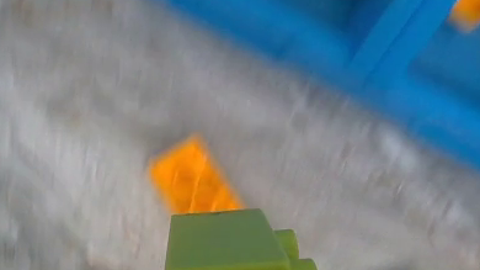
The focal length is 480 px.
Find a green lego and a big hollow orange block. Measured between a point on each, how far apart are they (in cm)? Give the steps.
Green lego: at (228, 265), depth ≈ 7.0 cm
Big hollow orange block: at (187, 176), depth ≈ 25.4 cm
Gap in the image plane ≈ 2.4 cm
Depth gap = 25.4 - 7.0 = 18.4 cm
Total distance = √(gap in the image plane² + depth gap²) = √(2.4² + 18.4²) = 18.6 cm
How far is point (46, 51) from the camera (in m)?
0.28
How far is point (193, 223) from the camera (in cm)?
9.0
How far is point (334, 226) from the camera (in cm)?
28.5
